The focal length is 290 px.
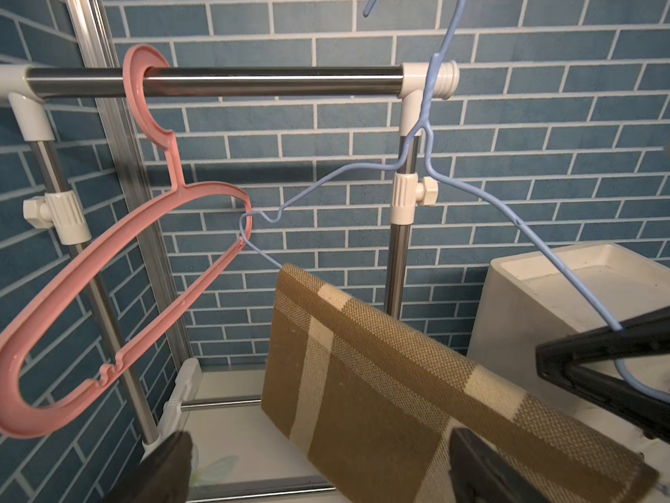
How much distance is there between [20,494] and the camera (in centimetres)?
27.7

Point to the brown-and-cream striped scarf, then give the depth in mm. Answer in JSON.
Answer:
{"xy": [386, 395], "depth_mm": 228}

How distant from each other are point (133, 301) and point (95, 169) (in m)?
0.211

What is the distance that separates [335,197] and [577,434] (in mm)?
464

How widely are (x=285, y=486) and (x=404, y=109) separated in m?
0.498

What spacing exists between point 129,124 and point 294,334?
0.450m

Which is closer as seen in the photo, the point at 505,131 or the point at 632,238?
the point at 505,131

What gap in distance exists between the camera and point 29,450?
0.950ft

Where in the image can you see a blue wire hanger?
(518, 222)

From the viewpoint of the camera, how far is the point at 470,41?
0.479 m

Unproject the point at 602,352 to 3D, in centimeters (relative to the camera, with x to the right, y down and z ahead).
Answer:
(12.7, 4.5, 14.3)

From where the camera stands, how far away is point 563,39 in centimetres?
48.8

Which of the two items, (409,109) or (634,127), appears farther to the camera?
(634,127)

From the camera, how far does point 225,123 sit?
49.7cm

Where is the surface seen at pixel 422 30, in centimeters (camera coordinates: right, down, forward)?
(13.1, -31.2, 47.1)

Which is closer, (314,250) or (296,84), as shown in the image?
(296,84)

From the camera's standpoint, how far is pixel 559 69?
1.650 ft

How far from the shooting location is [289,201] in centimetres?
51.6

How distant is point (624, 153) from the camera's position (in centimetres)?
56.2
